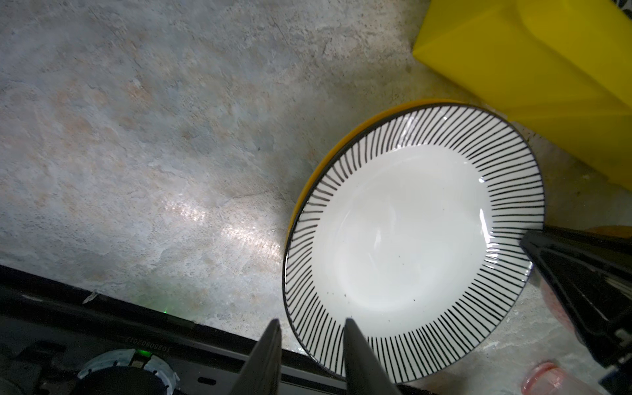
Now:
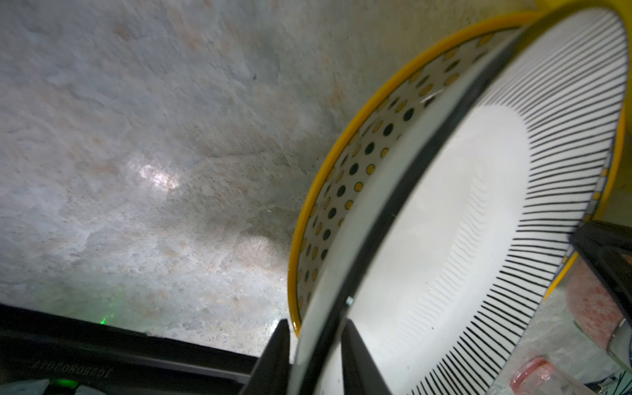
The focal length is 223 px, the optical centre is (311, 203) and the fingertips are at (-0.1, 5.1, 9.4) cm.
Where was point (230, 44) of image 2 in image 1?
[244, 133]
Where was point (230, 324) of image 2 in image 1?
[250, 316]
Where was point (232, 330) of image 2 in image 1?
[252, 321]
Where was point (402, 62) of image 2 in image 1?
[353, 126]
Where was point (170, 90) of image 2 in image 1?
[210, 162]
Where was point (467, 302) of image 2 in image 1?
[448, 289]
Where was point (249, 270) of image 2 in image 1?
[261, 273]
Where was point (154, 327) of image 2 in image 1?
[198, 316]
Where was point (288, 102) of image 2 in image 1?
[280, 160]
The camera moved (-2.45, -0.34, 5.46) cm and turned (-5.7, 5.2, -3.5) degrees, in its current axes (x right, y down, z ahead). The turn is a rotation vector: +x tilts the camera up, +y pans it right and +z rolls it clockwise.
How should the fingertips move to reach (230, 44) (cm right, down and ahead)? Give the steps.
In image 1: (244, 133)
Lens distortion: small
Corrected for the turn = (244, 133) rotated by (5.7, -5.2, 3.5) degrees = (224, 100)
Shift in y = 100 − 44 = 56 px
Pixels from centre = 100 − 203 = -103 px
Depth = (focal length × move down − pixels from centre × move ahead) / shift = (223 × (-0.34) − (-103) × 5.46) / 56 = (-75.82 − (-562.38)) / 56 = 486.56 / 56 = 8.7 cm
Right of the camera ≈ -3.2 cm
Down from the camera ≈ -5.8 cm
From the fingertips = (right, down, depth) − fingertips = (-3.2, -5.8, 8.7) − (-0.1, 5.1, 9.4) = (-3.1, -10.9, -0.7) cm
If I closed now, would that point be between the fingertips? no
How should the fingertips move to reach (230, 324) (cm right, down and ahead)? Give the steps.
In image 1: (250, 316)
Lens distortion: small
Corrected for the turn = (250, 316) rotated by (5.7, -5.2, 3.5) degrees = (225, 288)
Shift in y = 288 − 324 = -36 px
Pixels from centre = 288 − 203 = 85 px
Depth = (focal length × move down − pixels from centre × move ahead) / shift = (223 × (-0.34) − 85 × 5.46) / (-36) = (-75.82 − 464.1) / (-36) = -539.92 / (-36) = 15.0 cm
Right of the camera ≈ -5.4 cm
Down from the camera ≈ 7.7 cm
From the fingertips = (right, down, depth) − fingertips = (-5.4, 7.7, 15.0) − (-0.1, 5.1, 9.4) = (-5.3, 2.6, 5.6) cm
If I closed now, would that point be between the fingertips? no
